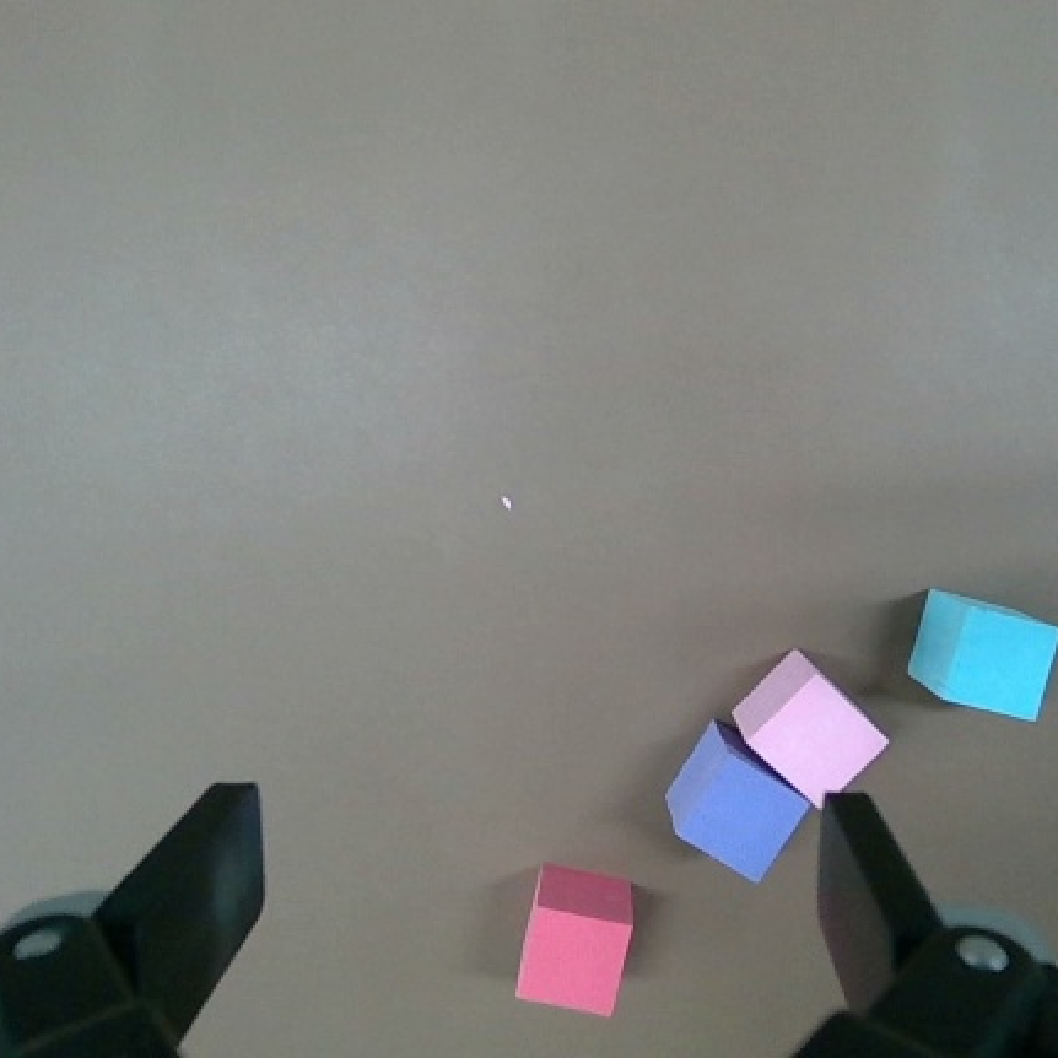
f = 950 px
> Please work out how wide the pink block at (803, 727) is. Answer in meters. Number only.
0.079
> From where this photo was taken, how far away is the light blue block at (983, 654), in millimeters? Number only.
565
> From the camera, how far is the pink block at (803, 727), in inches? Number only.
22.4
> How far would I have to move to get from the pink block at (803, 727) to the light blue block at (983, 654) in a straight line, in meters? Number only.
0.115
